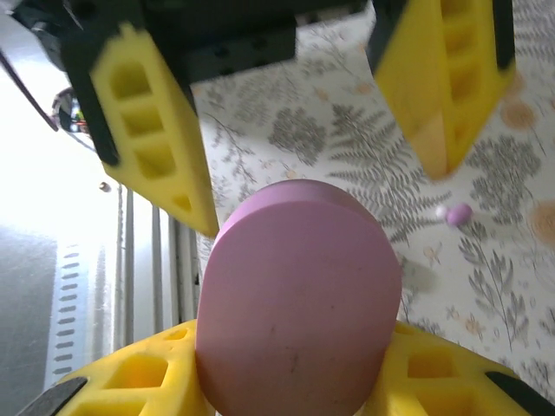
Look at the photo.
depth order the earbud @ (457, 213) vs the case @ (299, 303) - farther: The earbud.
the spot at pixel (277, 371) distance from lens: 69 mm.
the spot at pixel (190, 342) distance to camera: 77 mm.
